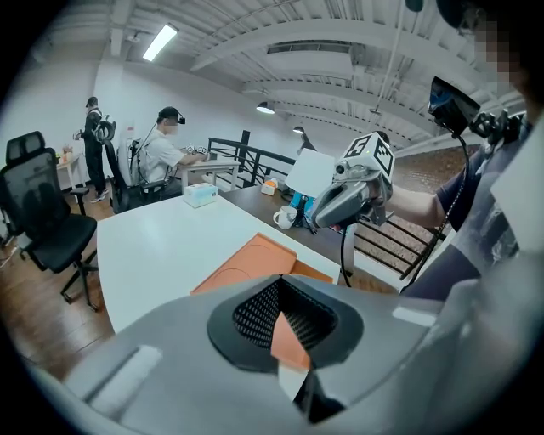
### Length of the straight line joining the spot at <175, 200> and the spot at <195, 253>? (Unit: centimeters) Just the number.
35.2

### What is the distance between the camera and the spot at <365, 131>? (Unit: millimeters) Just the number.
2844

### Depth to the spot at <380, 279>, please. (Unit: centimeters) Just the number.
143.3

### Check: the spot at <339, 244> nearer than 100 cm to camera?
yes

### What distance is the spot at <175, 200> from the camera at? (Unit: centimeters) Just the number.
52.6

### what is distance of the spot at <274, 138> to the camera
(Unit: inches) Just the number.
170.4

